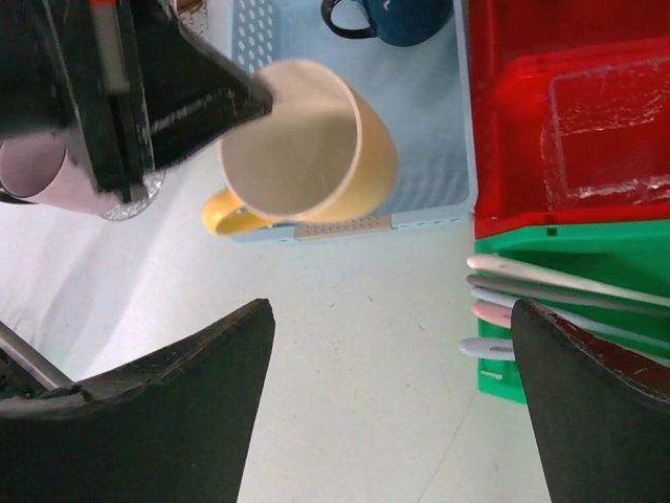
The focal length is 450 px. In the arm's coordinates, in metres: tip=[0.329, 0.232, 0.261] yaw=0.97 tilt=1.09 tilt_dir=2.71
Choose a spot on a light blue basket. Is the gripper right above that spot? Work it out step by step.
Light blue basket: pixel (405, 79)
Where the gripper would land: (474, 323)
Gap right in the picture ≈ -0.062 m
Gap up in the picture ≈ 0.236 m
Picture right, in the arm's axes = (cos(yaw), sin(yaw)) = (cos(0.97), sin(0.97)) = (0.565, 0.825)
Picture up, in the arm's axes = (-sin(yaw), cos(yaw)) = (-0.825, 0.565)
Move = gap right · picture right + gap up · picture up = -0.062 · (0.565, 0.825) + 0.236 · (-0.825, 0.565) = (-0.230, 0.082) m
Target = tip + move = (0.329, 0.232) + (-0.230, 0.082) = (0.099, 0.314) m
Length of the move = √((-0.230)² + 0.082²) = 0.244 m
Lined up (within 0.02 m)? 0.244 ≥ 0.02, so no
